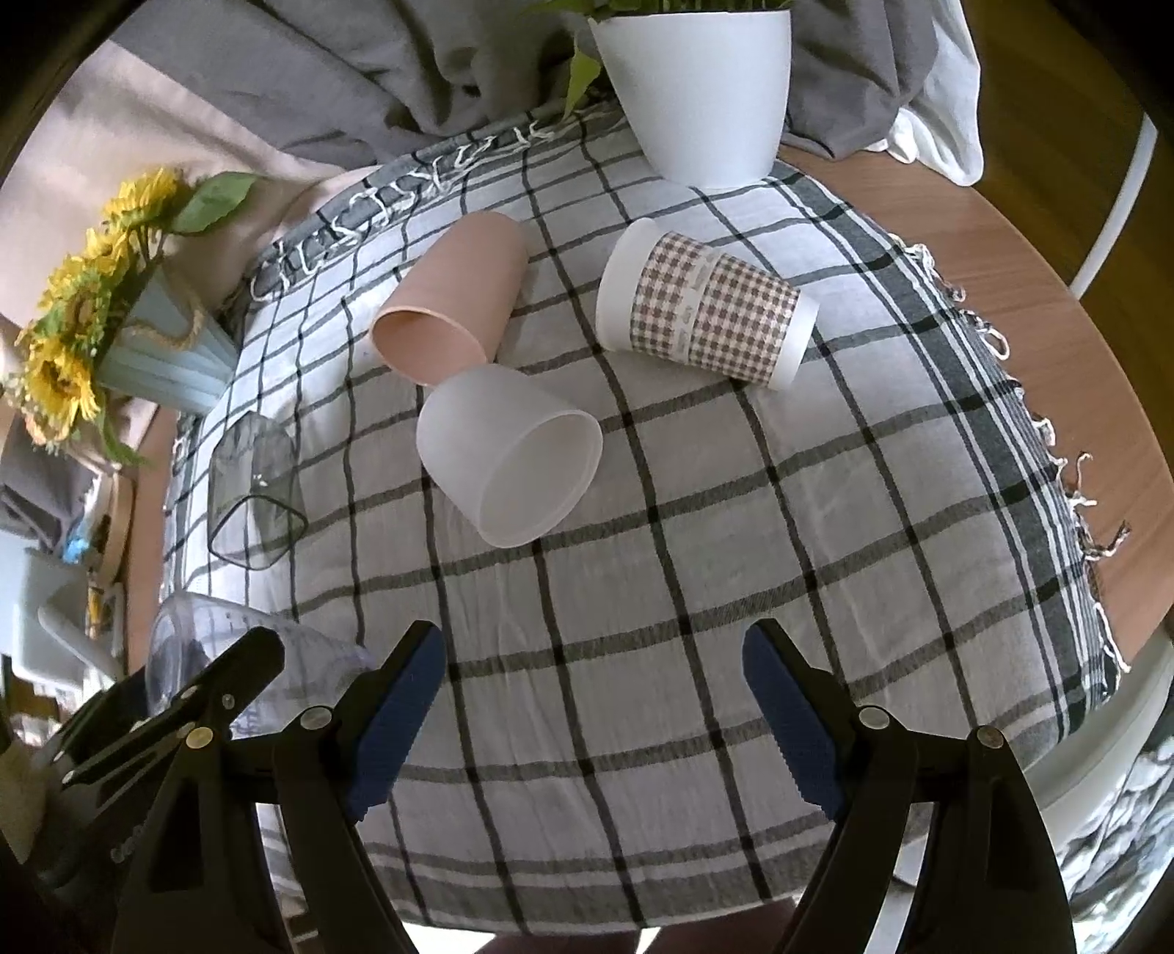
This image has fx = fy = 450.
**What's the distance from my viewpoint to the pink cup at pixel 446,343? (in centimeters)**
25.3 cm

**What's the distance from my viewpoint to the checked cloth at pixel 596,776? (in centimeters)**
17.3 cm

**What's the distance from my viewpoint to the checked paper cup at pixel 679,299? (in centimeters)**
17.8 cm

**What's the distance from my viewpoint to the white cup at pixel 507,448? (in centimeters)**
16.0 cm

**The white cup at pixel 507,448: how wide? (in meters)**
0.082 m

